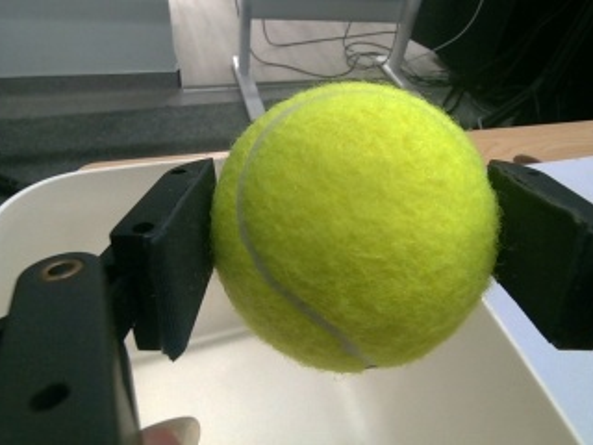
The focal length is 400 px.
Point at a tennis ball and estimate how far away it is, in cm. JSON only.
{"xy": [354, 217], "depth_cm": 8.2}
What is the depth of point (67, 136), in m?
1.362
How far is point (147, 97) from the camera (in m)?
1.586
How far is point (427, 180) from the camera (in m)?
0.084
